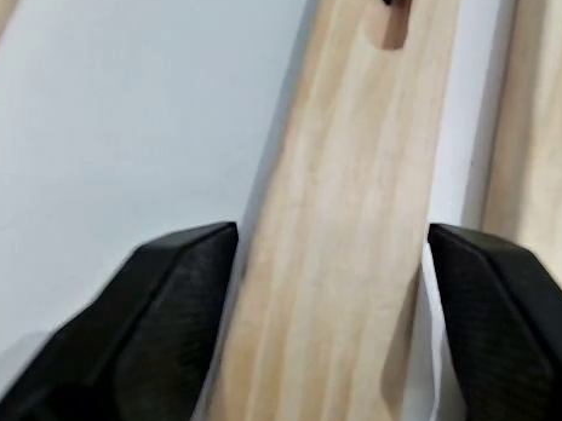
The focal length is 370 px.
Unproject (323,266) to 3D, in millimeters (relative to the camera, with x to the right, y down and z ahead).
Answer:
(10, 13, 86)

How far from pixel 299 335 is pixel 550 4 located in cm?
11.9

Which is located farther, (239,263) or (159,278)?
(239,263)

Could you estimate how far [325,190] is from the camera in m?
0.090

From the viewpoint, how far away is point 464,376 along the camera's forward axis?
73 mm

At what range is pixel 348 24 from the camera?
4.05 inches

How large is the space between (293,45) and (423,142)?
0.056 meters

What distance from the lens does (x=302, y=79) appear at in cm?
10.0

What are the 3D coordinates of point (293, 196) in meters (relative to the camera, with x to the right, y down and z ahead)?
(0.003, -0.003, 0.090)

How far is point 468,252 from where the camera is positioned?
0.235 feet

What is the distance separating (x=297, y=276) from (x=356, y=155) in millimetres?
34

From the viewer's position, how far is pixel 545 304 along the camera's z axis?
0.178ft

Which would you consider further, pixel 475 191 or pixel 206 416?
pixel 475 191

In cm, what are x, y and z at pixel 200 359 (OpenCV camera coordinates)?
(-1.7, 3.3, 8.2)

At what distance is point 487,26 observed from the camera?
0.395ft

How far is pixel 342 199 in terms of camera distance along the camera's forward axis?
89 mm

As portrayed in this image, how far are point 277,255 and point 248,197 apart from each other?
2.8cm

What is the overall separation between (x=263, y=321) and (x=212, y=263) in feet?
0.058

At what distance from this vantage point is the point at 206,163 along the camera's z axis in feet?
0.366

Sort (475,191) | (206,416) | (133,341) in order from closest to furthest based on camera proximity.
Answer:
(133,341) < (206,416) < (475,191)

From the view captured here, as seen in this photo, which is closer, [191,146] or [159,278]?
[159,278]

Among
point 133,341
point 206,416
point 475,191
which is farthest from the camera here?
point 475,191

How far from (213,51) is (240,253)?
6.6cm
